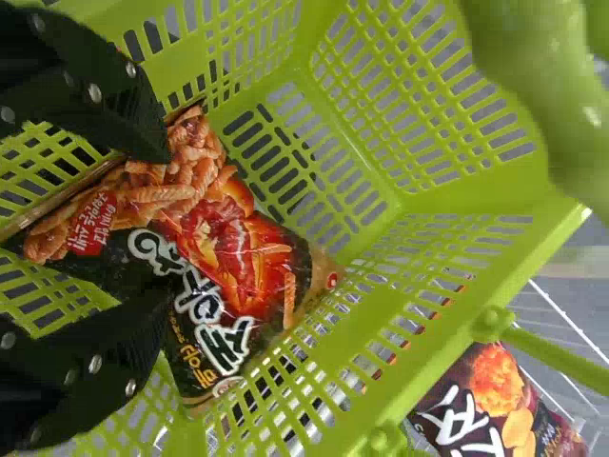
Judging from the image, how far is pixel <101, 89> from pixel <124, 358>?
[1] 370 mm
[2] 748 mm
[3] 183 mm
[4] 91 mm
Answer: 4
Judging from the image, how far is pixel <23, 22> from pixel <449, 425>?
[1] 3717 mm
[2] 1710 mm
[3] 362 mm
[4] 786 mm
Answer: 3
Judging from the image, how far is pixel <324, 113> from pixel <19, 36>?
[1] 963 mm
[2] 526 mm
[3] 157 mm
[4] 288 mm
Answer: 4
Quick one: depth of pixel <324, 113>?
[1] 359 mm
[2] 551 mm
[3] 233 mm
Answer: 1
